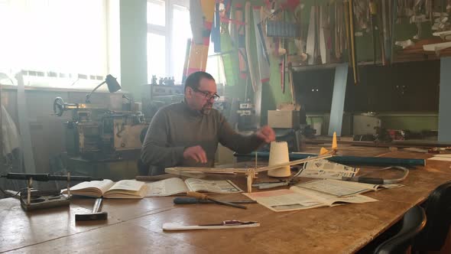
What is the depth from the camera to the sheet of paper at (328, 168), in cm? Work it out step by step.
Edges: (302, 167), (359, 170)
Real size across the line of sight ≈ 30.5 cm
Apparent size = √((359 − 302)² + (170 − 167)²) = 57 px
Focal length ≈ 330 px
Distance from the camera = focal length × real size / apparent size = 330 × 30.5 / 57 = 176.6 cm
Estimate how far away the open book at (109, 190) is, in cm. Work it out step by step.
Edges: (61, 189), (146, 191)
Real size across the line of sight ≈ 33.7 cm
Apparent size = √((146 − 61)² + (191 − 189)²) = 85 px
Distance from the camera = focal length × real size / apparent size = 330 × 33.7 / 85 = 130.8 cm
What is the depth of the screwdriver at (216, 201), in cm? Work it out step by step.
Edges: (187, 192), (246, 208)
Real size across the line of sight ≈ 22.8 cm
Apparent size = √((246 − 187)² + (208 − 192)²) = 61 px
Distance from the camera = focal length × real size / apparent size = 330 × 22.8 / 61 = 123.3 cm
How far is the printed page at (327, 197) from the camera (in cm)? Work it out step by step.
Edges: (289, 189), (378, 200)
Real size across the line of sight ≈ 32.9 cm
Apparent size = √((378 − 289)² + (200 − 189)²) = 90 px
Distance from the camera = focal length × real size / apparent size = 330 × 32.9 / 90 = 120.6 cm
